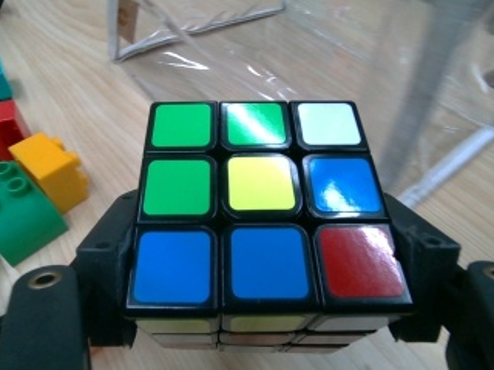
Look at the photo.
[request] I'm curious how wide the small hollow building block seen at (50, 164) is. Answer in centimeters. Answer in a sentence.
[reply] The physical width of the small hollow building block seen at (50, 164) comes out to 2.2 cm.
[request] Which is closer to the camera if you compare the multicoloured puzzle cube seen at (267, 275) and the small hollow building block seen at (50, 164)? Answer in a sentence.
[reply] Between the multicoloured puzzle cube seen at (267, 275) and the small hollow building block seen at (50, 164), the one more in the foreground is the multicoloured puzzle cube.
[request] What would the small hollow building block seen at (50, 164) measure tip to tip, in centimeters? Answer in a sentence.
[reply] The longest visible dimension of the small hollow building block seen at (50, 164) is 4.2 cm.
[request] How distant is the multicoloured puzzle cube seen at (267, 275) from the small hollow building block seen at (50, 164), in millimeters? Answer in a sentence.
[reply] Measured point to point, the small hollow building block seen at (50, 164) and the multicoloured puzzle cube seen at (267, 275) are 141 mm apart.
